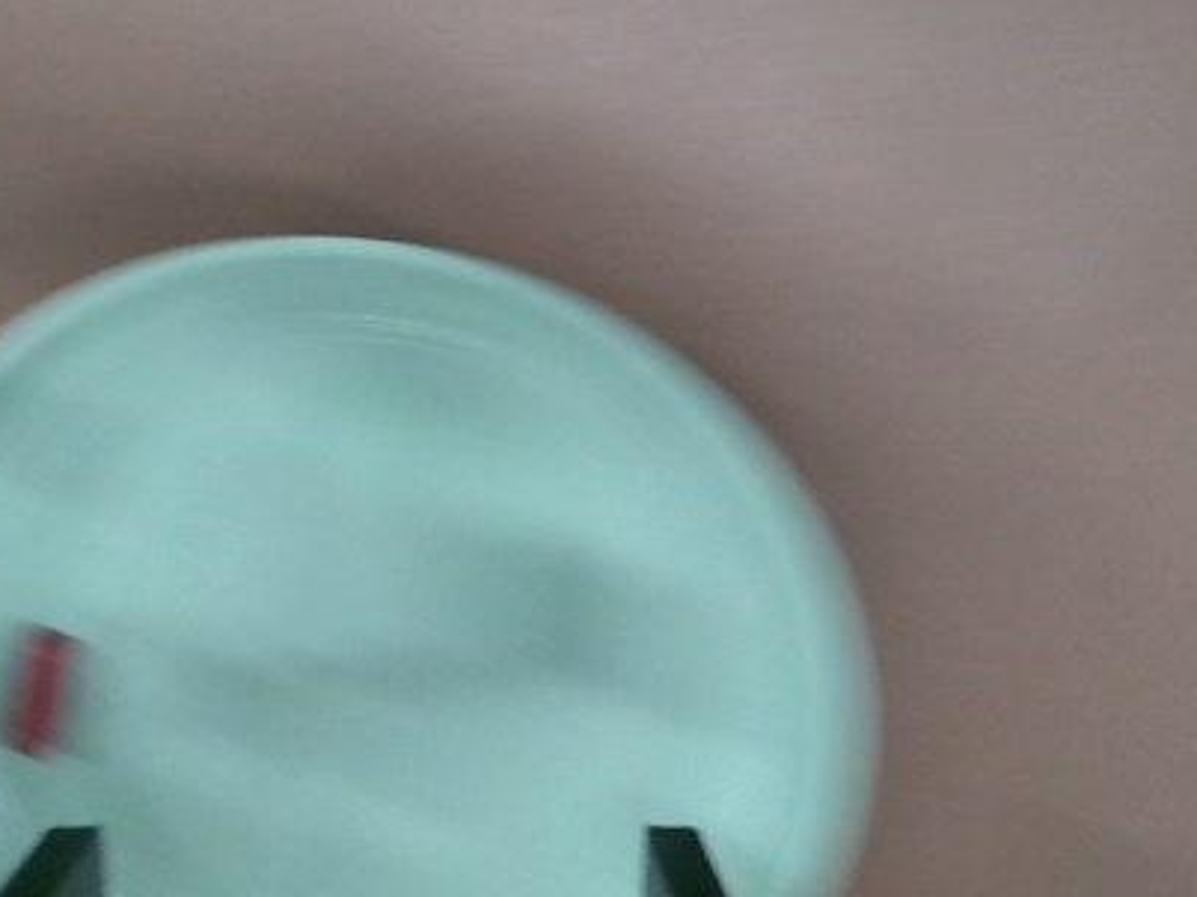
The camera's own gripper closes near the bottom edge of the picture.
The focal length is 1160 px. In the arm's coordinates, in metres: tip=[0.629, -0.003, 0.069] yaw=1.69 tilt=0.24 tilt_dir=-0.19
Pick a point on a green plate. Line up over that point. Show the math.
Green plate: at (447, 598)
Where the gripper would land: (420, 629)
Gap right in the picture: about 0.006 m
Gap up in the picture: about 0.006 m
Picture right, in the arm's axes = (cos(yaw), sin(yaw)) = (cos(1.69), sin(1.69)) = (-0.119, 0.993)
Picture up, in the arm's axes = (-sin(yaw), cos(yaw)) = (-0.993, -0.119)
Move = gap right * picture right + gap up * picture up = 0.006 * (-0.119, 0.993) + 0.006 * (-0.993, -0.119) = (-0.007, 0.005) m
New position = tip + move = (0.629, -0.003) + (-0.007, 0.005) = (0.622, 0.002) m
Distance to move = sqrt((-0.007)^2 + 0.005^2) = 0.009 m
Lined up already (within 0.02 m)? 0.009 < 0.02, so yes
